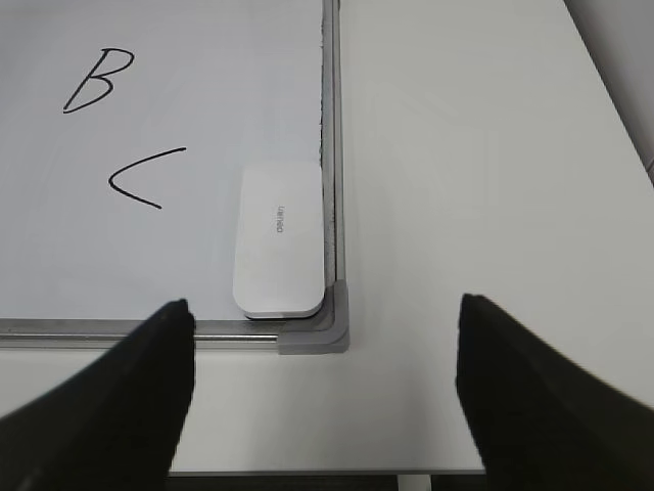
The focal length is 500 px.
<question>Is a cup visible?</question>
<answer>No, there is no cup in view.</answer>
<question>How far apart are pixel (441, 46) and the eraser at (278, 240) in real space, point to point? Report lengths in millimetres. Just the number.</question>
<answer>305</answer>
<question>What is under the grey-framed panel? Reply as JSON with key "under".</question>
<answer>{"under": "white table"}</answer>
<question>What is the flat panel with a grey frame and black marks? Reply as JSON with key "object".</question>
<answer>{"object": "whiteboard"}</answer>
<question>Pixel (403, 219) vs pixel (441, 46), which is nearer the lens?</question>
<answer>pixel (403, 219)</answer>
